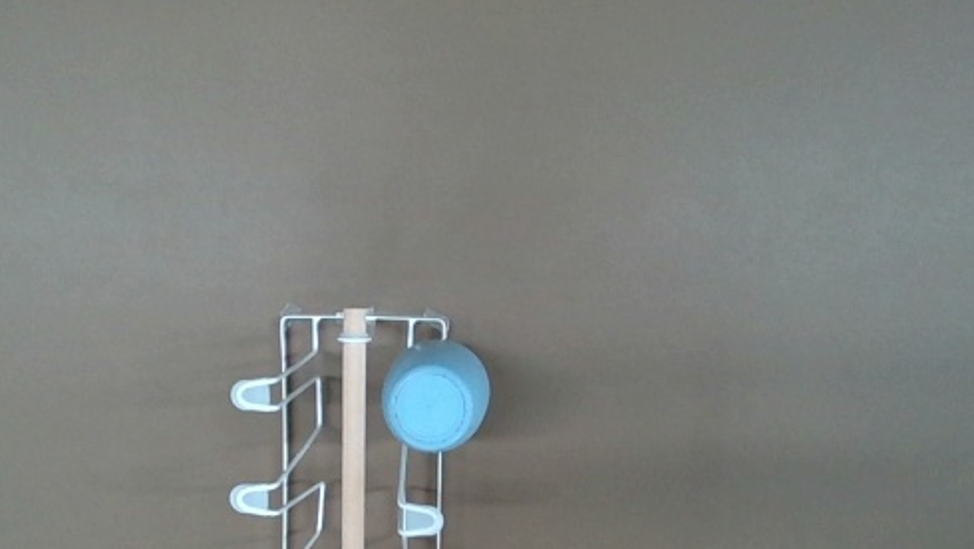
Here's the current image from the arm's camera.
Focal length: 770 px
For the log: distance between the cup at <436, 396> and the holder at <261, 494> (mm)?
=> Around 128mm
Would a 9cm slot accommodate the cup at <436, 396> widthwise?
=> Yes
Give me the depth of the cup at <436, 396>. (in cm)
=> Around 47.1cm
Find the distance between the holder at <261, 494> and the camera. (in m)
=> Around 0.491m
